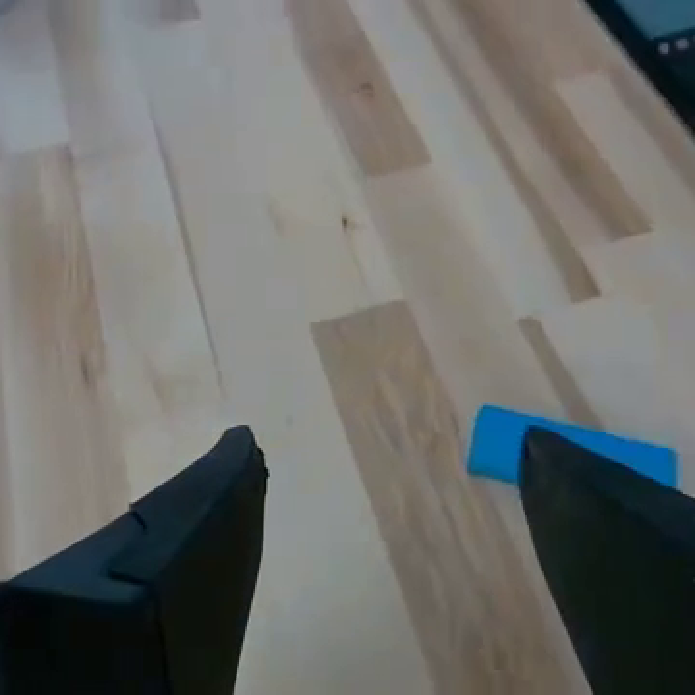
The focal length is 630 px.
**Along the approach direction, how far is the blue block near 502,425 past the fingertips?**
4.8 in

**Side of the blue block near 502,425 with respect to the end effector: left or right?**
Right

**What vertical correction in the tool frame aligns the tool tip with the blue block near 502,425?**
2.1 in down

